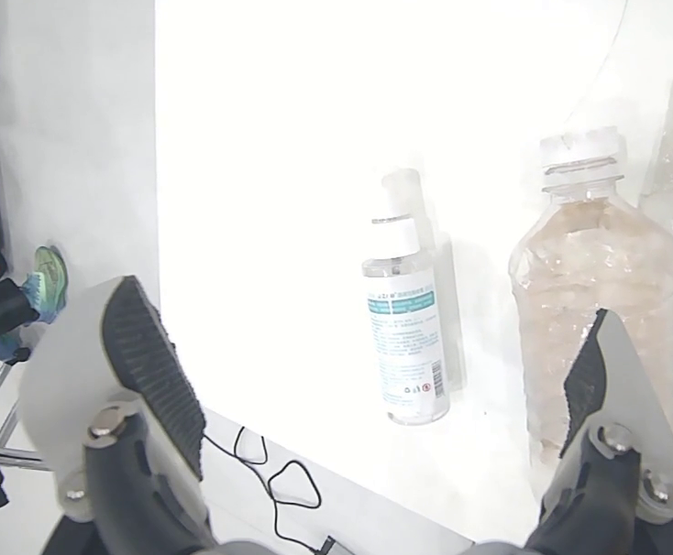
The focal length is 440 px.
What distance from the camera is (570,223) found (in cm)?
17.6

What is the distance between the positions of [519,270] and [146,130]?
1215 mm

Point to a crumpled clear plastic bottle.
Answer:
(585, 317)

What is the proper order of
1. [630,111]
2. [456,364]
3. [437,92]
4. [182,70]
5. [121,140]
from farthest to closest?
[121,140] → [182,70] → [456,364] → [437,92] → [630,111]

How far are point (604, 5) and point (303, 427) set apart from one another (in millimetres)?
313

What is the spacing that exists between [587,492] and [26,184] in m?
1.847

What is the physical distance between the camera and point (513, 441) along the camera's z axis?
252mm

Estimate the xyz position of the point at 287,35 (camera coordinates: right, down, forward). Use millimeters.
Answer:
(-28, -140, 259)

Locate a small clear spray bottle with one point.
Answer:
(400, 320)

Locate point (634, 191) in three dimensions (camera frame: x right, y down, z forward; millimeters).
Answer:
(137, -40, 190)

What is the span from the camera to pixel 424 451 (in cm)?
28.4

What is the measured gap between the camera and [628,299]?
170mm

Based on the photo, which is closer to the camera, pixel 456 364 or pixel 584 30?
pixel 584 30

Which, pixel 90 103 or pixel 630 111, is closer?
pixel 630 111

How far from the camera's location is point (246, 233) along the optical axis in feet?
1.024

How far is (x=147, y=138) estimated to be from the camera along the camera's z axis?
1191 millimetres

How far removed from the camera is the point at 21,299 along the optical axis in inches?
58.39

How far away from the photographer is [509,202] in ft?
0.722

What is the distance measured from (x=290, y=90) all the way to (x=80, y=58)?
1278 mm
